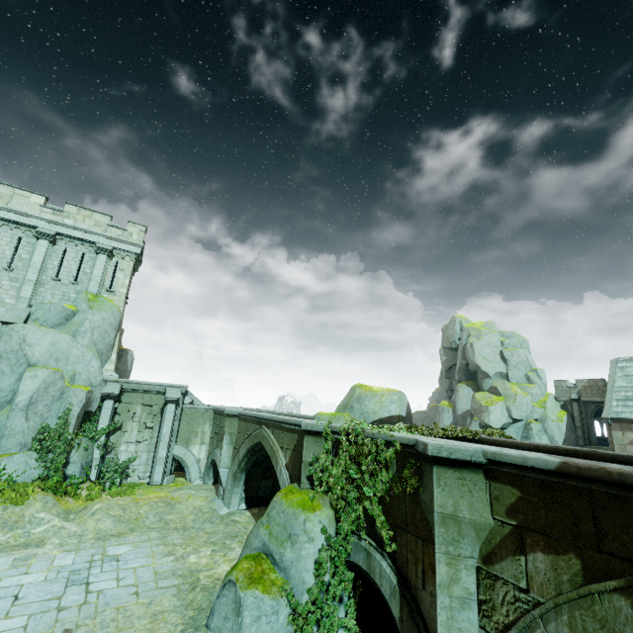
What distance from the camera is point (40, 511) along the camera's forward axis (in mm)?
13133

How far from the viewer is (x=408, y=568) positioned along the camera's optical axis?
6.61 metres

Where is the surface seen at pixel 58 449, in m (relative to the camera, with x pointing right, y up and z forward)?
(-13.05, -6.74, 16.03)

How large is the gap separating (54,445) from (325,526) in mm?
15592

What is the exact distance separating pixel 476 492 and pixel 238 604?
20.2ft

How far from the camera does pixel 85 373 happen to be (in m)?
18.1

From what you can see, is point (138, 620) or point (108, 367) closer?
point (138, 620)

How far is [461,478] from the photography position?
19.0ft

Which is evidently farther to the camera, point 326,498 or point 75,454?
point 75,454

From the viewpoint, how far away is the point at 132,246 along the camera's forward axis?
22141 millimetres

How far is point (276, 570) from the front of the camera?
818 cm

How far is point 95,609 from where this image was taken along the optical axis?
8.32m

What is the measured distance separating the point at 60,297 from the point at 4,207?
6.04 meters

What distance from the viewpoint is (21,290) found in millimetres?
18641

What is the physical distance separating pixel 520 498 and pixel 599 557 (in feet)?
3.46

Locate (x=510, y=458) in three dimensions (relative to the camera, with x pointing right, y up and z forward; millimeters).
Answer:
(3207, -2342, 5223)

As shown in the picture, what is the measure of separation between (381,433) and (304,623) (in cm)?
459

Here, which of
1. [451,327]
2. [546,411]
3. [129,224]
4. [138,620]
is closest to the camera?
[138,620]

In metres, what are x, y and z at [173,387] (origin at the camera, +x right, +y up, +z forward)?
(-9.55, -4.72, 21.14)

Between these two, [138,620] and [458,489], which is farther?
[138,620]

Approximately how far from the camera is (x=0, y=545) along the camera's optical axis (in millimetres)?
11109

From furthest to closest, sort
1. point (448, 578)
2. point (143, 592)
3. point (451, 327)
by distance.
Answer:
point (451, 327), point (143, 592), point (448, 578)

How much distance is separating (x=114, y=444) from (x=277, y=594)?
16093mm
